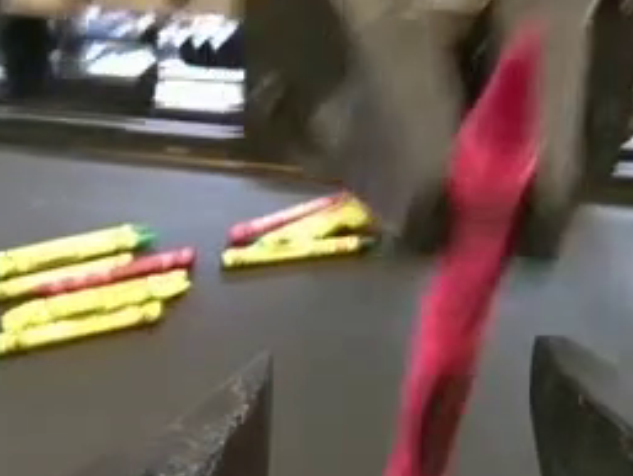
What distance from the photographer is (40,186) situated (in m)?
0.53

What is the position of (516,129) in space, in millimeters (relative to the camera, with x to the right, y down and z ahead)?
(25, -13, 99)

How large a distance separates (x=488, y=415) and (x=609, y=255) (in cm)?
16.9

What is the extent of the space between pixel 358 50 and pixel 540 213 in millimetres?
35

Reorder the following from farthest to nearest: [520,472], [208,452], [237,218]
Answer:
[237,218] > [520,472] > [208,452]

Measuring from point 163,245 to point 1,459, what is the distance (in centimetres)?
17.8

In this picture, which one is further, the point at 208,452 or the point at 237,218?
the point at 237,218

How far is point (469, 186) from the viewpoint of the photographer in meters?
0.10

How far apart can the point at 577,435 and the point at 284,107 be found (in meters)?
0.08

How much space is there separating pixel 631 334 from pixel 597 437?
342mm

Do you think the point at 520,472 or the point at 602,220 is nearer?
the point at 520,472

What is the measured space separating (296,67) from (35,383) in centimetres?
26.6

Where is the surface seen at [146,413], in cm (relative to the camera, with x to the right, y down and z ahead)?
(-7.2, 7.4, 33.9)

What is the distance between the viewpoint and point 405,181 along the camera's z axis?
10.5cm

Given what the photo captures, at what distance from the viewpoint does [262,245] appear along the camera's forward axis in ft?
1.50

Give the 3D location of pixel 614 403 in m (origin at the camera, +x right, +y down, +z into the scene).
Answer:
(0.031, 0.017, 0.083)

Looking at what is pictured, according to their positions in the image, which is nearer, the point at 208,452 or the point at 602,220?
the point at 208,452

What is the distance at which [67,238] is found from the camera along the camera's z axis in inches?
18.60

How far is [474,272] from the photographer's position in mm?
103

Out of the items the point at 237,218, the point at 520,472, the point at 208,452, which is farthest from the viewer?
the point at 237,218

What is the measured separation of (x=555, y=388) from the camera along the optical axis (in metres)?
0.10

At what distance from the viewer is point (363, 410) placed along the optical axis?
13.55 inches

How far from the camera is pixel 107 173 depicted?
551mm
